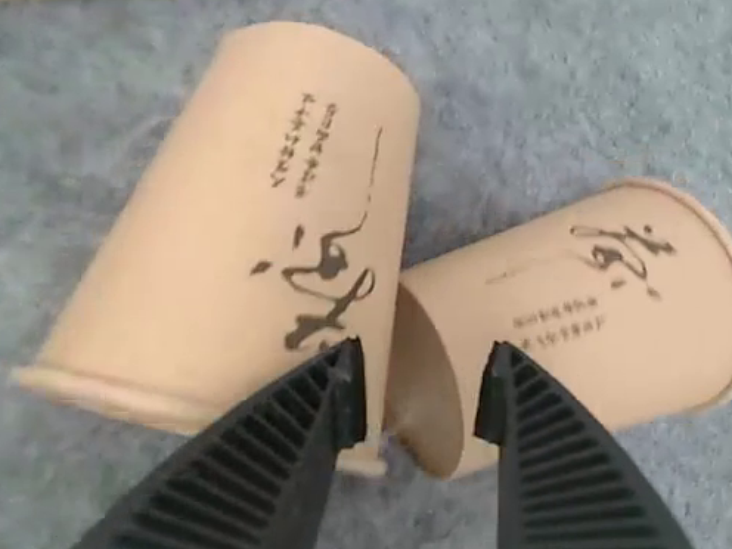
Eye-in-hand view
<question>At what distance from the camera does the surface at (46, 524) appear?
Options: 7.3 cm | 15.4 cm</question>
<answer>15.4 cm</answer>
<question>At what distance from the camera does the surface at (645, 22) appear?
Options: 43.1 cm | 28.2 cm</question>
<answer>28.2 cm</answer>
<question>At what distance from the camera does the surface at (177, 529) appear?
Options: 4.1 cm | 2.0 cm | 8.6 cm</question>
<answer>8.6 cm</answer>
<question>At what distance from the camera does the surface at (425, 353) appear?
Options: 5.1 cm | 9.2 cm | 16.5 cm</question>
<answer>16.5 cm</answer>
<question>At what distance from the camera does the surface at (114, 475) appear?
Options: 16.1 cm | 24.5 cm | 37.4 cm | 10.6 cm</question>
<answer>16.1 cm</answer>
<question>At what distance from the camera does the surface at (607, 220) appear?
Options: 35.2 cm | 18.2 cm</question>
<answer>18.2 cm</answer>
